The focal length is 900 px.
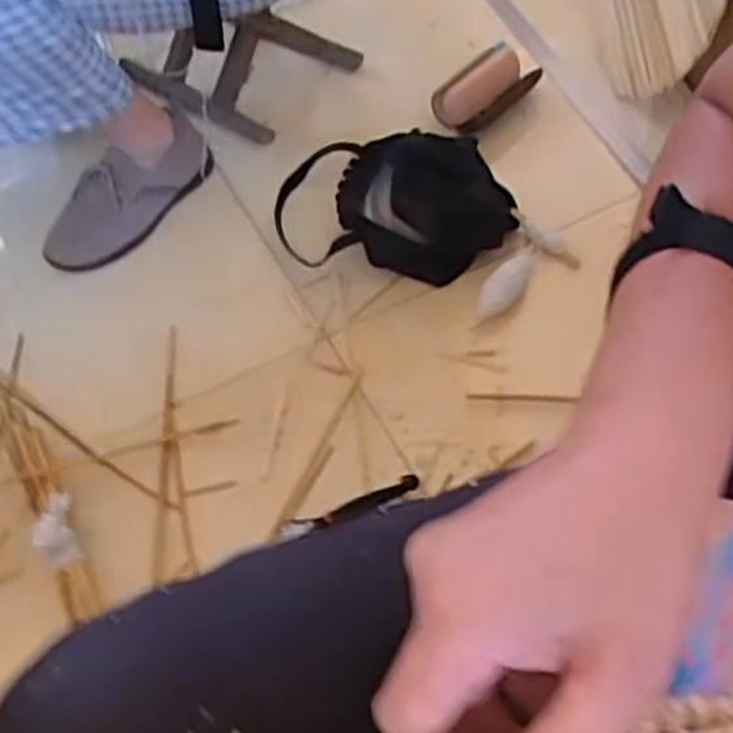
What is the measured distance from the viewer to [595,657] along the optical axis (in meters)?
0.241

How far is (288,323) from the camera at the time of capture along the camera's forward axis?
37.93 inches

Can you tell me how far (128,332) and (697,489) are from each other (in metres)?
0.808

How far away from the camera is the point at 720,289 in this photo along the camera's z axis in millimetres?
310

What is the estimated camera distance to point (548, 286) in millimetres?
984

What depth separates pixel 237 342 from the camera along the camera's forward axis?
3.151ft

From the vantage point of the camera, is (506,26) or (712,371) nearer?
(712,371)

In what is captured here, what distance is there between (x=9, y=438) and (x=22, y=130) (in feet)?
0.998

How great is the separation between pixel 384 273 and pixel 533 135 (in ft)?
1.047

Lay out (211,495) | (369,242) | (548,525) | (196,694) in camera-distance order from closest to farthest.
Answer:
(548,525)
(196,694)
(211,495)
(369,242)

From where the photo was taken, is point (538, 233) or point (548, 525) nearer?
point (548, 525)

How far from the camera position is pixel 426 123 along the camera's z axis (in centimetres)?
128.0

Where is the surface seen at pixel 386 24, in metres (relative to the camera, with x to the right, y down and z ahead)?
(0.029, -0.490, 1.268)

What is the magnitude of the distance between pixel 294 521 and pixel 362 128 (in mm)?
649

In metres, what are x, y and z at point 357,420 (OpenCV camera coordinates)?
(-0.008, 0.052, 0.891)

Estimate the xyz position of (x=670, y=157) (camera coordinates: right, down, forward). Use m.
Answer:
(0.140, -0.096, 0.401)

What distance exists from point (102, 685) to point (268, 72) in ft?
3.204

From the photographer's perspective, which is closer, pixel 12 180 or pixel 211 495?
pixel 211 495

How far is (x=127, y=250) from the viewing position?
1031 mm

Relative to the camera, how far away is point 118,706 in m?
0.347

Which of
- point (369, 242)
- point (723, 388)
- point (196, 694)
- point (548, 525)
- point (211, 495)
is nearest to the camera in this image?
point (548, 525)

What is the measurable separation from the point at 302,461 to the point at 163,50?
2.129 ft

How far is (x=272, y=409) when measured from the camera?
90.7cm
